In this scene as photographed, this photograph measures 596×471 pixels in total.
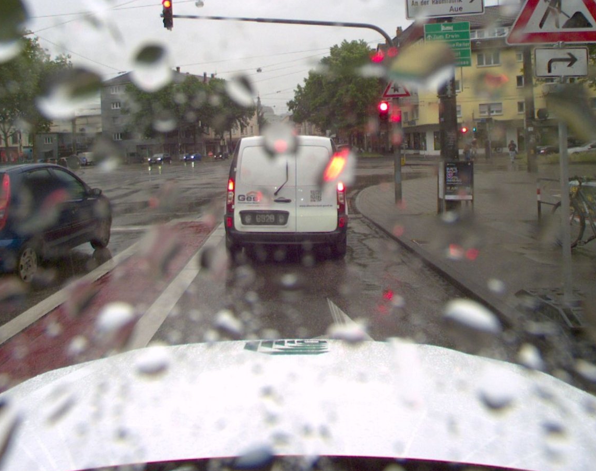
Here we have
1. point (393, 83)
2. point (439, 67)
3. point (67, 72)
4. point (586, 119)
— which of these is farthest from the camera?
point (67, 72)

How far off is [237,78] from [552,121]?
5499 cm

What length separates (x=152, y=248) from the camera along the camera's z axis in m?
8.14

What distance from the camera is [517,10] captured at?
367 centimetres

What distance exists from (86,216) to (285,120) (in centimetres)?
331

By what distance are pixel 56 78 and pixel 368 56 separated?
73.3 m

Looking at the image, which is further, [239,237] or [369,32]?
[369,32]

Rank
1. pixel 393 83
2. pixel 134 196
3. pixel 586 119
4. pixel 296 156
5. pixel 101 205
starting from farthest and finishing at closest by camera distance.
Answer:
pixel 586 119
pixel 134 196
pixel 393 83
pixel 101 205
pixel 296 156

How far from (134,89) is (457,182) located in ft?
239

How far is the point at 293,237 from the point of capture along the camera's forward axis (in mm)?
6994

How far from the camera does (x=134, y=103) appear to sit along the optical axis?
7400cm

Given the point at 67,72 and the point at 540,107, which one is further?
the point at 67,72

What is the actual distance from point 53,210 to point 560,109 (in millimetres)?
57078

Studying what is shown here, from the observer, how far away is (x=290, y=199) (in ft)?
22.7

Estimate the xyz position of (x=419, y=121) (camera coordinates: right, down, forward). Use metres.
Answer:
(2.83, -2.63, 11.63)

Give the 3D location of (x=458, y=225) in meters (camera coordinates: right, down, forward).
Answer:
(3.65, -0.26, 11.81)

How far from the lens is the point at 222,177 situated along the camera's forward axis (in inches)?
277

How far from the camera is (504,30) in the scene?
147 inches

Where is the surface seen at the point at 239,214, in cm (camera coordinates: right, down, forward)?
(-80, -29, 700)

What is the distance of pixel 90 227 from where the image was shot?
7.62 metres

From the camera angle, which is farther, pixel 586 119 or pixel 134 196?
pixel 586 119

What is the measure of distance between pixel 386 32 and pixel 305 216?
6.58 meters

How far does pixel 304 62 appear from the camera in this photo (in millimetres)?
6722
